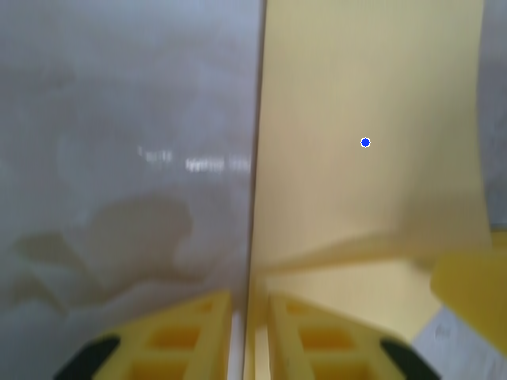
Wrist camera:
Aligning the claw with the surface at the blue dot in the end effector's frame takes 0.041 m to the right and 0.039 m up.
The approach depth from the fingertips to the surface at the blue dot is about 0.040 m.
